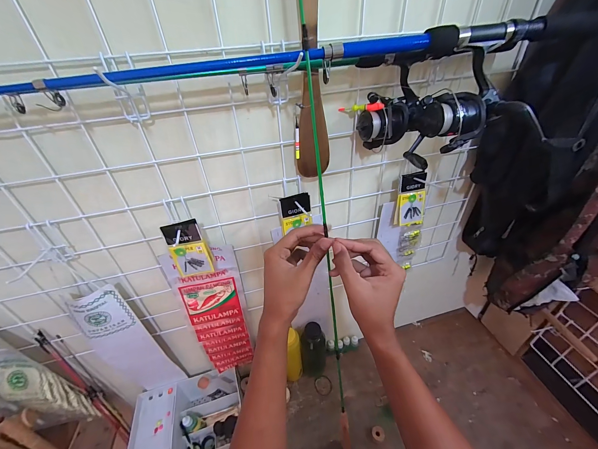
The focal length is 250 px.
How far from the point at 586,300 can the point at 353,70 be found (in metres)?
0.752

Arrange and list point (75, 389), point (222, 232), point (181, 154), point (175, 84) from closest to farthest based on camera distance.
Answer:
point (175, 84) → point (181, 154) → point (222, 232) → point (75, 389)

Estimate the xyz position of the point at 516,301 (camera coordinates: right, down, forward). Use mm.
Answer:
(502, 177, 585)

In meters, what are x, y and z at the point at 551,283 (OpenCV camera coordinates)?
(0.519, 0.121, 0.521)

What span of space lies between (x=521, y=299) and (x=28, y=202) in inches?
36.12

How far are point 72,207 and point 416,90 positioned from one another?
1.739 ft

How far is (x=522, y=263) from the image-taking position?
21.33 inches

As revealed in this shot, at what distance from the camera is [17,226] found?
0.337m

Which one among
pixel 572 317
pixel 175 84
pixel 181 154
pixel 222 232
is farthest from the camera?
pixel 572 317

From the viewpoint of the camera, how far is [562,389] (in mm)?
675

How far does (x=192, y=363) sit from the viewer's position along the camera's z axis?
65.0 cm

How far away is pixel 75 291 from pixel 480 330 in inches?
40.75

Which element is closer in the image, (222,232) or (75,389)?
(222,232)

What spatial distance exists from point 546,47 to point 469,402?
2.478ft

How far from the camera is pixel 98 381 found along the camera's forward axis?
0.546 m

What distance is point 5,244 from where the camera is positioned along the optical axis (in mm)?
354

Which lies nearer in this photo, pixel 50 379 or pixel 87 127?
pixel 87 127

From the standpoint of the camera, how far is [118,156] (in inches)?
13.20

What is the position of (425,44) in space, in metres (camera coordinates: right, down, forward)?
(0.143, -0.204, 0.287)

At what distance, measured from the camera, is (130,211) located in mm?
373

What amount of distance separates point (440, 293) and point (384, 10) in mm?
727

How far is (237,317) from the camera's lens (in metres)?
0.521

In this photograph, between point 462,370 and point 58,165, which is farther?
point 462,370
